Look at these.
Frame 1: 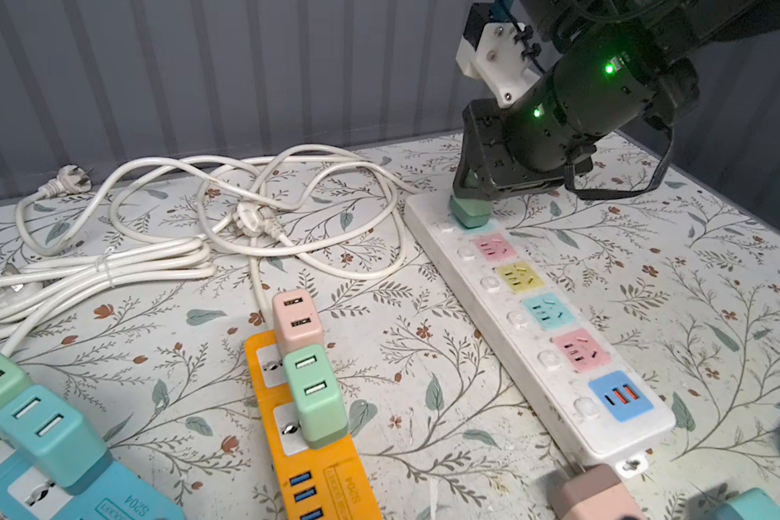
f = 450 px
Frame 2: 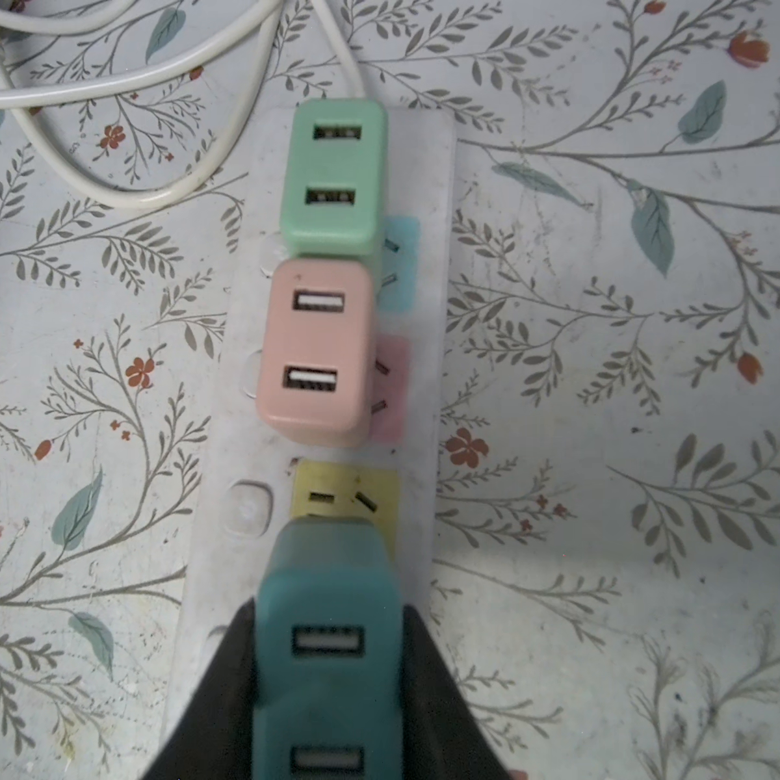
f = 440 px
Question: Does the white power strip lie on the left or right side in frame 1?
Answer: right

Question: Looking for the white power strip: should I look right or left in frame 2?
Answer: left

